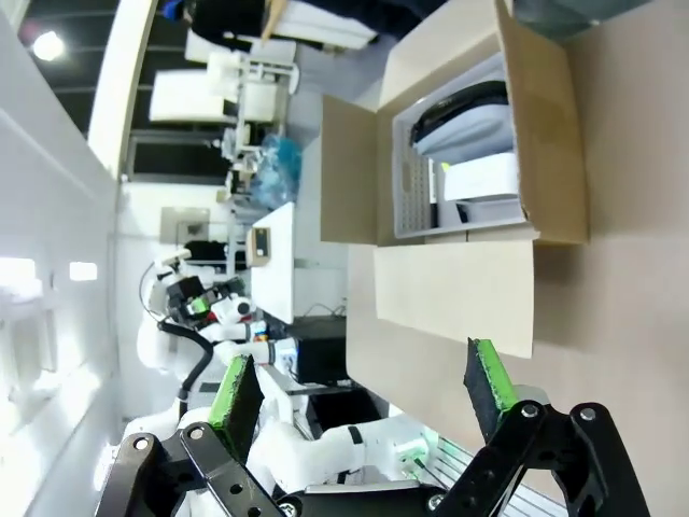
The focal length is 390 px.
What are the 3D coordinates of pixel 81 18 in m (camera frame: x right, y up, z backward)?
(-3.350, 3.153, -3.431)

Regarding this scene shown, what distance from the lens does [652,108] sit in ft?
0.969

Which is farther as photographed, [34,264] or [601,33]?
[34,264]

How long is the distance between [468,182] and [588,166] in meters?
0.154

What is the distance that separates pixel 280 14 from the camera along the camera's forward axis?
214.9cm

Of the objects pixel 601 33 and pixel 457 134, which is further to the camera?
pixel 457 134

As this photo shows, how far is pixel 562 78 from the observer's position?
376 mm

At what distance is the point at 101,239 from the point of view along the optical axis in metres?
3.576

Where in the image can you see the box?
(538,141)

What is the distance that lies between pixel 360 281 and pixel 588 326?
0.636m

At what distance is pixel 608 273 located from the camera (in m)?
0.366

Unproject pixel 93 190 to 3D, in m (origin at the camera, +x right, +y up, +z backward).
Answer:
(-2.504, 0.767, -3.294)

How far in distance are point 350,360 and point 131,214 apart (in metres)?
4.101

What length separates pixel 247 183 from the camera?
13.686ft

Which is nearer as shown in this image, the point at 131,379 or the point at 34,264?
the point at 34,264

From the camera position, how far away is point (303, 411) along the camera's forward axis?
236.6 cm

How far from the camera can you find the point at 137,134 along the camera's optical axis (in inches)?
163.01

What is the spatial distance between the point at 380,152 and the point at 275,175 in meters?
3.094
